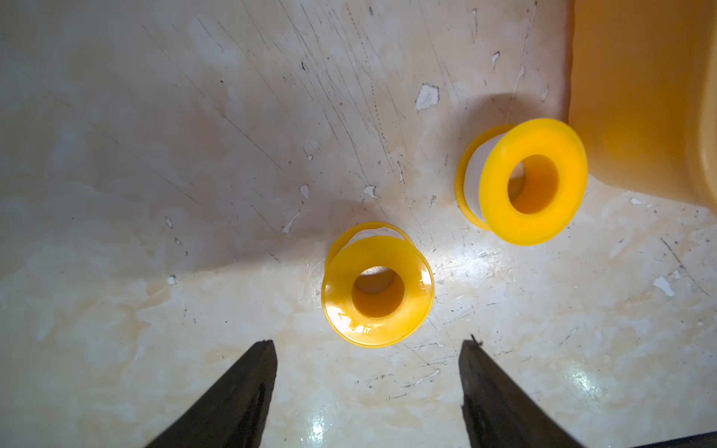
Q: How far must the end effector move forward until its tips are level with the yellow sealing tape roll at (378,300)? I need it in centimeters. Just the number.
A: 4.3
Q: Tell me how far the end effector's fingertips are from the storage box at (640,97). I need it in centimeters. Just the number.
A: 14.6
Q: Can you confirm the yellow sealing tape roll at (378,300) lies to the right of the end effector? Reply YES or NO.
A: YES
